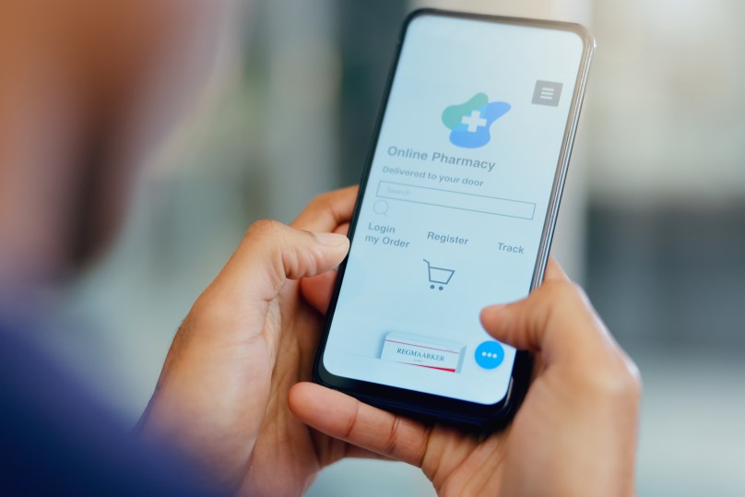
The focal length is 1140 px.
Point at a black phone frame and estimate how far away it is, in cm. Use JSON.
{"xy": [522, 357], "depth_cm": 41.1}
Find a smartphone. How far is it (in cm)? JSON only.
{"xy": [455, 214], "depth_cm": 43.4}
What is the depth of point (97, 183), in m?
0.338
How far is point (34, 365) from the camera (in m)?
0.260
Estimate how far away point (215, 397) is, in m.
0.400
